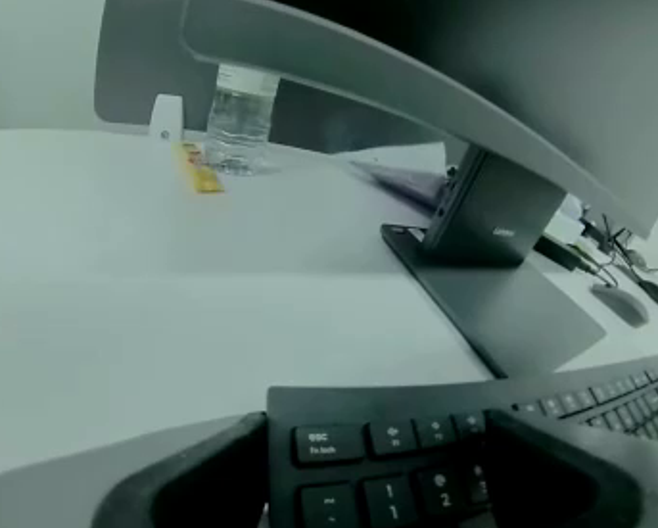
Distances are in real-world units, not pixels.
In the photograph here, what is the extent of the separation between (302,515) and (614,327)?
421 millimetres

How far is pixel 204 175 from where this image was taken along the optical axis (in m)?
0.280

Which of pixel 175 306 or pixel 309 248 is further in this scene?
pixel 309 248

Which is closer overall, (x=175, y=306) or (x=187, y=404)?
(x=187, y=404)

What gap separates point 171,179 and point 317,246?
0.164 meters

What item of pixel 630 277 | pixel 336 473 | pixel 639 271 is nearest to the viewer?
pixel 336 473

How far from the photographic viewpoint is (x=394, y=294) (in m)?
0.206

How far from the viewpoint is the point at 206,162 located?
0.306 m

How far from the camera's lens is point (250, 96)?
0.898 ft

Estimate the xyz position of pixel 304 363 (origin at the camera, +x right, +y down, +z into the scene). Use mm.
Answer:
(-13, 49, 141)

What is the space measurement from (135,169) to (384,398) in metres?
0.310

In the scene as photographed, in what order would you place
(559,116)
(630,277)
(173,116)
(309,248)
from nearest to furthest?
(559,116) → (309,248) → (173,116) → (630,277)

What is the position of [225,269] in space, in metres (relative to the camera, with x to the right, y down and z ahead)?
(-0.066, 0.003, 0.185)

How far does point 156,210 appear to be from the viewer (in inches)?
8.70

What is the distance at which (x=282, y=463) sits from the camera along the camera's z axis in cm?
8.5

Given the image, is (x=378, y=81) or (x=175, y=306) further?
(x=175, y=306)

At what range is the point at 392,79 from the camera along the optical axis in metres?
0.073

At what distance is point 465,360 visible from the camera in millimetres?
165

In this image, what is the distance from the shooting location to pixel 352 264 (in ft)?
0.740

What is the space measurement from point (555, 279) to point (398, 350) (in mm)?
324

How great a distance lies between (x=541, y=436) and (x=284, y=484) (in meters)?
0.082

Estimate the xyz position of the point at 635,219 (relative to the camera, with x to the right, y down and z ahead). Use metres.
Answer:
(0.333, -0.053, 0.210)

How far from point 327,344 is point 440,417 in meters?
0.073
